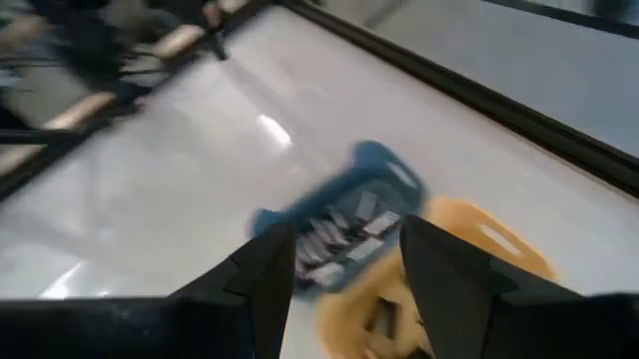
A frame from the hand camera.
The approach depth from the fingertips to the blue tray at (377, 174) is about 22.1 centimetres.
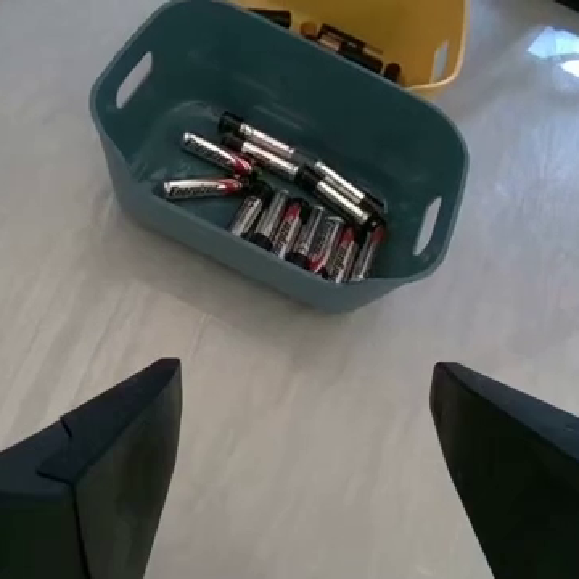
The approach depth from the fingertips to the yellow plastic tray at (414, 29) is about 25.2 centimetres.
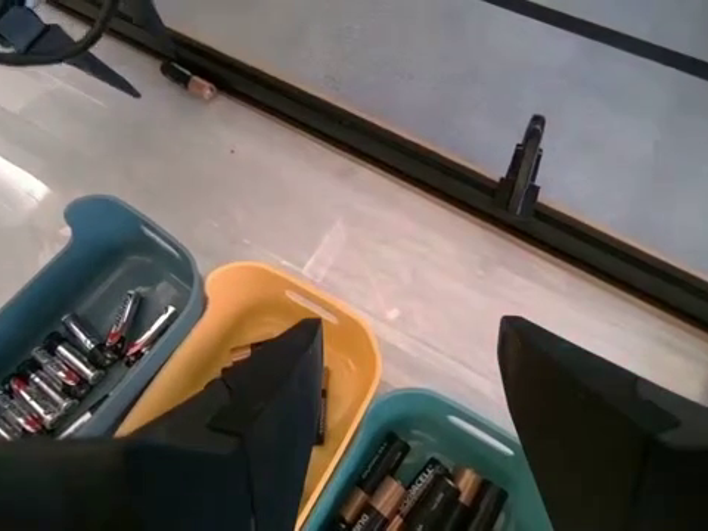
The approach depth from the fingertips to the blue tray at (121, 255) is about 19.2 centimetres.
